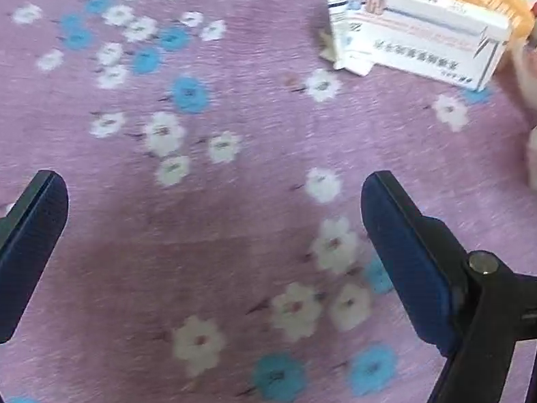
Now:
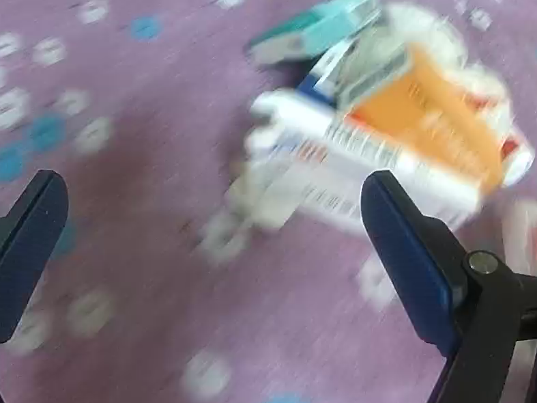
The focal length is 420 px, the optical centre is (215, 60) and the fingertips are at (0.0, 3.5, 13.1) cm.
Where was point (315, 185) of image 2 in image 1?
[383, 38]
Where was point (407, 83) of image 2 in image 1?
out of view
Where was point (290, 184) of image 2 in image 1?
[365, 39]
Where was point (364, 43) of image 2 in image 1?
out of view
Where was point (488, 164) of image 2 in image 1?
[520, 11]
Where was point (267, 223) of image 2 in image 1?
[354, 70]
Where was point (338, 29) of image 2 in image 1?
out of view
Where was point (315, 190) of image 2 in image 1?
[384, 42]
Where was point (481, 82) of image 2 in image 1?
out of view
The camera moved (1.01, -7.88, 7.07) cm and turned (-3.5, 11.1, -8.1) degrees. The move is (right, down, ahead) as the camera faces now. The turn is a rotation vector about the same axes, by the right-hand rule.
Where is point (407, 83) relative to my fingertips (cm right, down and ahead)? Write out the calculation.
Match in image 1: out of view, so can't triangulate
Depth by eye ≈ 16.8 cm
Right of the camera ≈ 8.3 cm
Down from the camera ≈ 1.0 cm
Offset = (right, down, depth) - fingertips = (8.3, 1.0, 16.8) - (0.0, 3.5, 13.1) = (8.3, -2.5, 3.7) cm
Between the fingers? no
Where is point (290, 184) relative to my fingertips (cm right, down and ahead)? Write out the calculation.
Match in image 1: (365, 39)
Lens distortion: small
Corrected for the turn = (365, 39) rotated by (3.5, -11.1, 8.1) degrees = (282, 30)
Parallax in y = 30 - 184 = -154 px
Pixels from centre = 30 - 60 = -30 px
Depth = (focal length × move down - pixels from centre × move ahead) / parallax = (420 × (-7.88) - (-30) × 7.07) / (-154) = (-3309.6 - (-212.1)) / (-154) = -3097.5 / (-154) = 20.1 cm
Right of the camera ≈ 3.7 cm
Down from the camera ≈ 6.1 cm
Offset = (right, down, depth) - fingertips = (3.7, 6.1, 20.1) - (0.0, 3.5, 13.1) = (3.7, 2.6, 7.0) cm
Between the fingers? no
